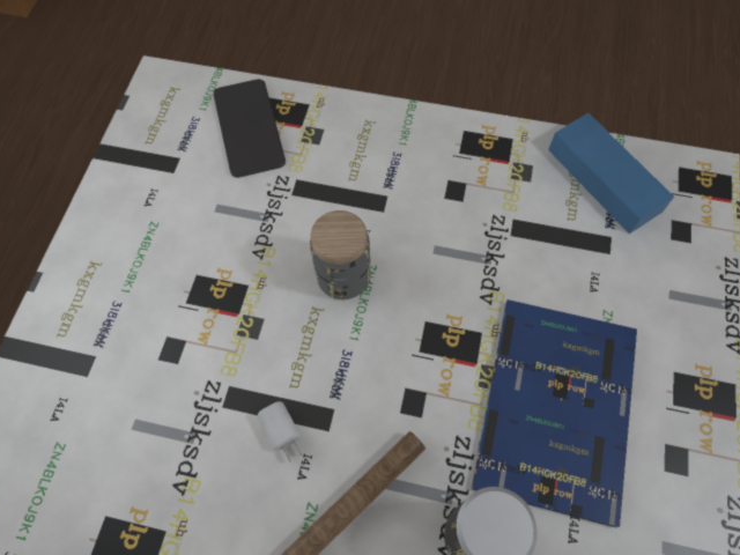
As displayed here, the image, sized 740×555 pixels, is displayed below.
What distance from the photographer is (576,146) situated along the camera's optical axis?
785 mm

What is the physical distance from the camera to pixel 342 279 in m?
0.684

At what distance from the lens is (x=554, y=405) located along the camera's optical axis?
2.216ft

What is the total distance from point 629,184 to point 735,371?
241 mm

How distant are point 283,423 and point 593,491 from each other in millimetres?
320

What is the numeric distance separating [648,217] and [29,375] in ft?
2.409

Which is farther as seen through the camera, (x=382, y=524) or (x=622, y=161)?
(x=622, y=161)

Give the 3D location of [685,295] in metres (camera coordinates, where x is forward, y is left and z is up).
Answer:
(0.737, -0.364, -0.021)

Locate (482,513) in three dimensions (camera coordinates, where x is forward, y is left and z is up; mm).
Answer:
(525, -93, -195)

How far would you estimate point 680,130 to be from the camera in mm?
1843

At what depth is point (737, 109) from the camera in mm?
1872

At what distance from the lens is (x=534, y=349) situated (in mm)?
702

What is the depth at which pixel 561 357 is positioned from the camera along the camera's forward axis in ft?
2.288

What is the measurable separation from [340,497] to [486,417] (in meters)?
0.172

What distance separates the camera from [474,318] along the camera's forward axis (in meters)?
0.729

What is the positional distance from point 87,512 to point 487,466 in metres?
0.409

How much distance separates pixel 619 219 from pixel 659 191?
5.5 centimetres

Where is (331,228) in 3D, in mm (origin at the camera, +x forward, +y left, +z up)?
(662, 40, 51)

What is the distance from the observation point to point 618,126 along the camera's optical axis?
1852 mm
